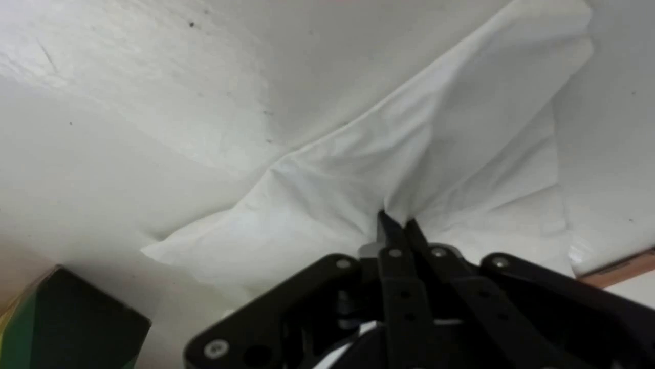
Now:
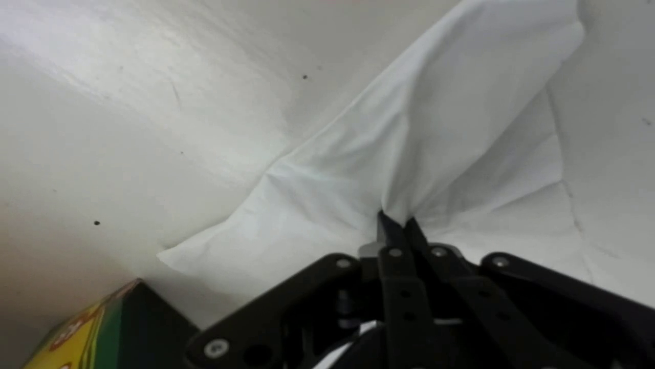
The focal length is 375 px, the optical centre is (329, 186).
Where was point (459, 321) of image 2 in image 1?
on the gripper
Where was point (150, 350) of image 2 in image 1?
[76, 338]
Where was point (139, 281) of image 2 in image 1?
[58, 267]
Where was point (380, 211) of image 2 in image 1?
moved
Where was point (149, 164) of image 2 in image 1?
[36, 138]
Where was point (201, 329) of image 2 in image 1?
[139, 311]
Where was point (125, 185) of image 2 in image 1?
[14, 163]
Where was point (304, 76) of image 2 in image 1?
[187, 22]
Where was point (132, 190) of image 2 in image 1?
[24, 169]
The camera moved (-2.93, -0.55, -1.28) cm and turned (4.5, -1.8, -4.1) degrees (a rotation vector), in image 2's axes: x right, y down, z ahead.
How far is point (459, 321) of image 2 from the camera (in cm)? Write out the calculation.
In image 1: it moves with the camera, so can't triangulate
Depth by eye ≈ 9.8 cm
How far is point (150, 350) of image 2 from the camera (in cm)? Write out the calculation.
In image 1: (76, 338)
Lens distortion: small
Without the rotation = (76, 338) rotated by (-4.5, 1.8, 4.1) degrees = (73, 351)
Parallax in x = 73 − 150 = -77 px
Pixels from centre = 73 − 329 = -256 px
Depth = (focal length × move right − pixels from centre × move ahead) ÷ parallax = (375 × (-2.93) − (-256) × (-1.28)) ÷ (-77) = (-1098.75 − 327.68) ÷ (-77) = -1426.43 ÷ (-77) = 18.5 cm
